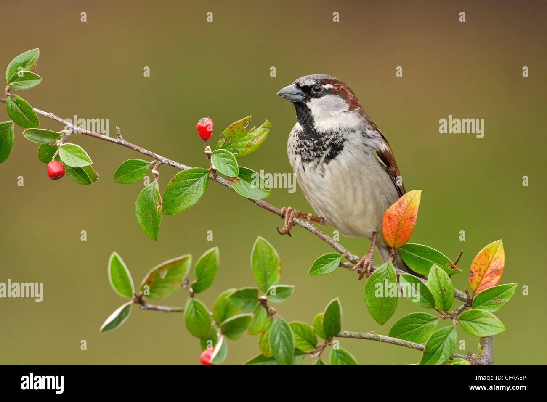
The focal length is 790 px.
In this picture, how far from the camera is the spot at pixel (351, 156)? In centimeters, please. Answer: Estimated at 39.7 centimeters.
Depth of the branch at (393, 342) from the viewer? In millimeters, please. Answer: About 274 millimeters.
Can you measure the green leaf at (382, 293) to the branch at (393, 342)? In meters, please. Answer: Looks like 0.018 meters.
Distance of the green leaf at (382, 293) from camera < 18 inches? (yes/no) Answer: Yes.
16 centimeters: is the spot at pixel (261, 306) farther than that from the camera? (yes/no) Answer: Yes.
